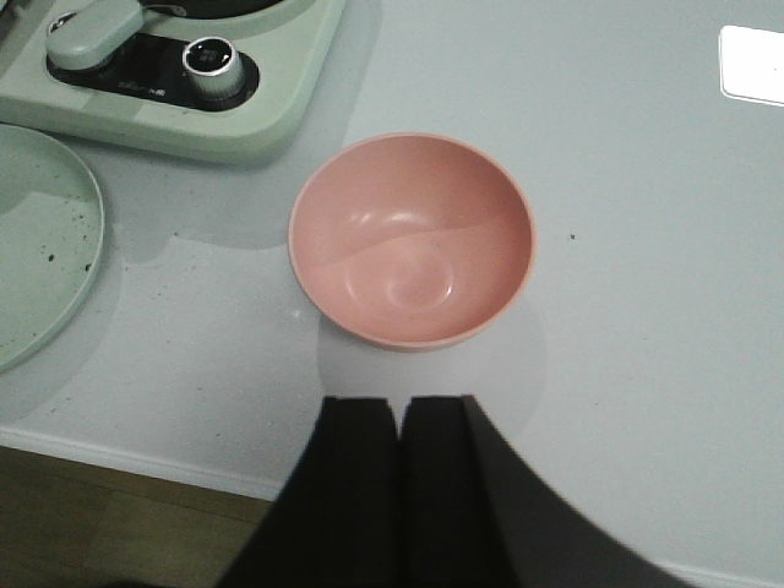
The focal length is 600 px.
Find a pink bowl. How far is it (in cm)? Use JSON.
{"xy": [412, 239], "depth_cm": 36.7}
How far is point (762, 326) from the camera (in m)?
0.353
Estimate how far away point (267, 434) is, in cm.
32.5
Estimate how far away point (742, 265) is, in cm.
37.1
